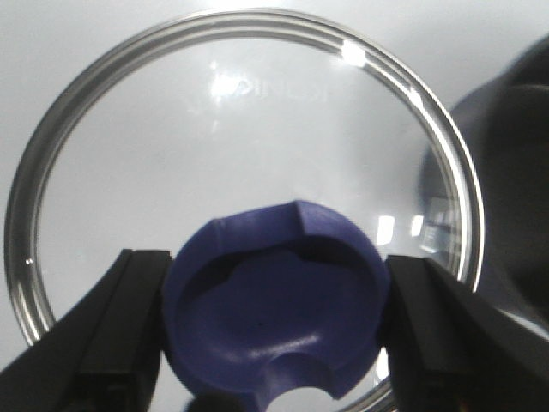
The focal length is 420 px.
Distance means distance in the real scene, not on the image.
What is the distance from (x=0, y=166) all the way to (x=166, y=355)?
0.25 m

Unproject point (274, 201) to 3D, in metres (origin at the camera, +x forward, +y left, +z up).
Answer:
(0.285, 0.000, -0.010)

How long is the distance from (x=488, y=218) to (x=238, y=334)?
242 millimetres

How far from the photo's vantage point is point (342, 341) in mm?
97

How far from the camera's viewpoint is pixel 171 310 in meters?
0.09

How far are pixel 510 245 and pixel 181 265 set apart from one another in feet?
0.87

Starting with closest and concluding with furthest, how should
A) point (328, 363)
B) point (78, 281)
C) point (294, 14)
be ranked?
point (328, 363)
point (294, 14)
point (78, 281)

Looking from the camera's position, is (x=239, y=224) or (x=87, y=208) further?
(x=87, y=208)

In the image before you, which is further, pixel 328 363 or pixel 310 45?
pixel 310 45

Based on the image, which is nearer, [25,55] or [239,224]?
[239,224]

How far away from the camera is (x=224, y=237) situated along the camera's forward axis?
0.09 meters

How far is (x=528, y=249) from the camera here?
285 mm

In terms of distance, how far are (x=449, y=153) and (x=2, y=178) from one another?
0.28 metres

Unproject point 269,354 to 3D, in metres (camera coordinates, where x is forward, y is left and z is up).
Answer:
(0.098, 0.001, -0.039)

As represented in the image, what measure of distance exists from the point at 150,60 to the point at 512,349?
0.14 m

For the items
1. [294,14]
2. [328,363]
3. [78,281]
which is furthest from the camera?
[78,281]

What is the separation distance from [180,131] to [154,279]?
0.20 metres

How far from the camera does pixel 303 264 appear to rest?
0.315 ft

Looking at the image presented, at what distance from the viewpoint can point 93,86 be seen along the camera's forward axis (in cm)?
15.1

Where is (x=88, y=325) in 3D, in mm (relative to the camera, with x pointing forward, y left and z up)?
(80, 35, -26)

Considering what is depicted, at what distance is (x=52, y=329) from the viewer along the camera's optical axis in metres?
0.08

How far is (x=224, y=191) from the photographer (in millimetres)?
285

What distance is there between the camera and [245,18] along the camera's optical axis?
0.16m
